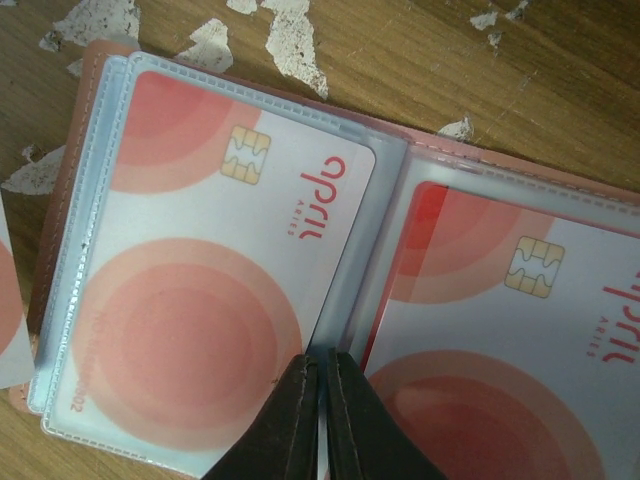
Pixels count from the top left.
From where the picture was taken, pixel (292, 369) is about 8.2 cm away.
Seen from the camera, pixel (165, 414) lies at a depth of 9.6 cm.
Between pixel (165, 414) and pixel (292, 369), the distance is 3.8 cm.
